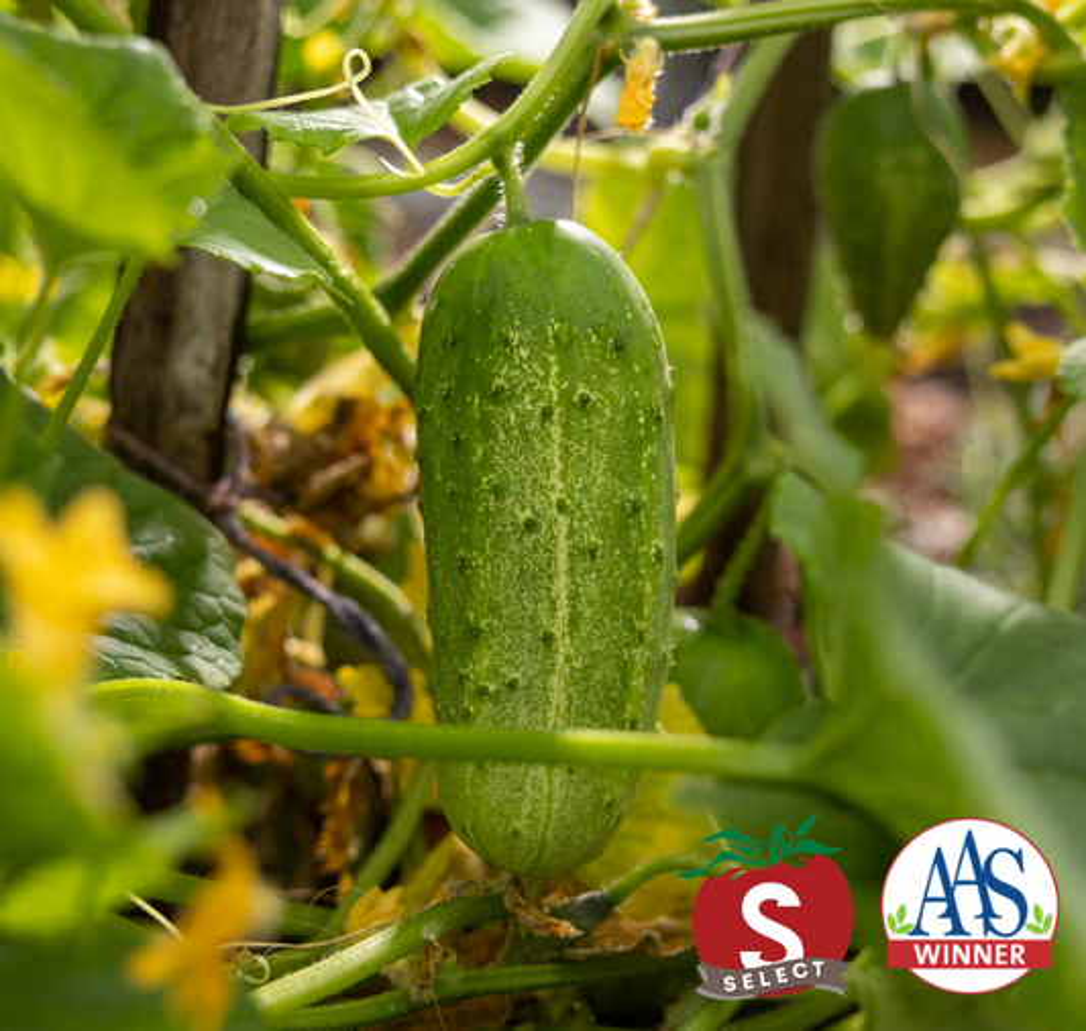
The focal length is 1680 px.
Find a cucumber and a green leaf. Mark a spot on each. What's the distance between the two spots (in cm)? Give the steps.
Cucumber: at (547, 528), depth ≈ 30.3 cm
Green leaf: at (361, 125), depth ≈ 31.0 cm
Gap across the image ≈ 8.2 cm
Depth gap = 31.0 - 30.3 = 0.7 cm
Straight-line distance = sqrt(gap across the image^2 + depth gap^2) = sqrt(8.2^2 + 0.7^2) = 8.2 cm
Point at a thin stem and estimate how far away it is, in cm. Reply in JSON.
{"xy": [439, 736], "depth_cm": 25.0}
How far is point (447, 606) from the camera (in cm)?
31.2
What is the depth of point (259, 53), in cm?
36.5
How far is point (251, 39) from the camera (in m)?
0.363
